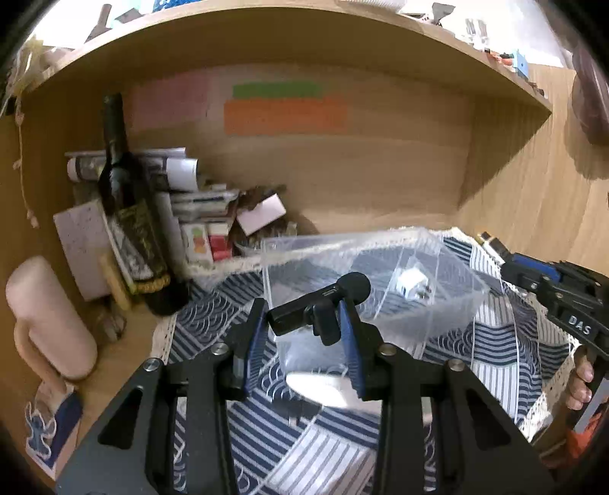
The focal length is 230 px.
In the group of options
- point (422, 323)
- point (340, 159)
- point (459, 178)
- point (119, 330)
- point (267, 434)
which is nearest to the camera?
point (267, 434)

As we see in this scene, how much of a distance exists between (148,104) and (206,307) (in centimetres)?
35.6

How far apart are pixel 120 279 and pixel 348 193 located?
1.378 ft

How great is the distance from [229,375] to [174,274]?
26.5 centimetres

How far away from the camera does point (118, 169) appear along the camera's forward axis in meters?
0.18

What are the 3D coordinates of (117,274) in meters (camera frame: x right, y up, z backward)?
(-0.263, -0.040, -0.249)

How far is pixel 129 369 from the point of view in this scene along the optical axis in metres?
0.20

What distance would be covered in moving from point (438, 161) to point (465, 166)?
3.55 inches

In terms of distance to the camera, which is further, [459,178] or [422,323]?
[459,178]

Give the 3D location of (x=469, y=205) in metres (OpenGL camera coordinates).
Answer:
(0.391, 0.097, -0.445)

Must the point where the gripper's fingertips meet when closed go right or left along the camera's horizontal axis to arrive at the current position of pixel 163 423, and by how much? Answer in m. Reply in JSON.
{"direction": "left", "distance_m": 0.040}

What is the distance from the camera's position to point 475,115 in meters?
0.36

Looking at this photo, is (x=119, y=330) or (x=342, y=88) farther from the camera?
(x=342, y=88)

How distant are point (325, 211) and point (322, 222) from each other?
24mm

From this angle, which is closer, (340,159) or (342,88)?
(342,88)

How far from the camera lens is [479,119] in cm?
35.4

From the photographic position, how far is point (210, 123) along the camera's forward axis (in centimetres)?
32.9

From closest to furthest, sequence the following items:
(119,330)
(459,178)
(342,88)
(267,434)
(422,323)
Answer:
(267,434) < (422,323) < (119,330) < (342,88) < (459,178)

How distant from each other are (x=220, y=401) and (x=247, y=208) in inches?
12.48

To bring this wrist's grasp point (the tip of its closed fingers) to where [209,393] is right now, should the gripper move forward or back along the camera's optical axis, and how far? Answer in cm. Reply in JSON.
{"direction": "back", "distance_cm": 7.8}

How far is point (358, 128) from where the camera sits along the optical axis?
37.4 centimetres

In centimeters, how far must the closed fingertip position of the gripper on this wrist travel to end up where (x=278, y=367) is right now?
13.4

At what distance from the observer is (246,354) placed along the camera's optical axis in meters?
0.07

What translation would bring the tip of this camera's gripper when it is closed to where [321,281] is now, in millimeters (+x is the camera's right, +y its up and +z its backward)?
(26, -18, -215)

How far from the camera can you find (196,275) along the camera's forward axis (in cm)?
32.1

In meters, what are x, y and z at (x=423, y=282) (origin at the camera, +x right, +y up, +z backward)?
(0.168, -0.051, -0.296)

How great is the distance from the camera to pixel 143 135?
307 mm
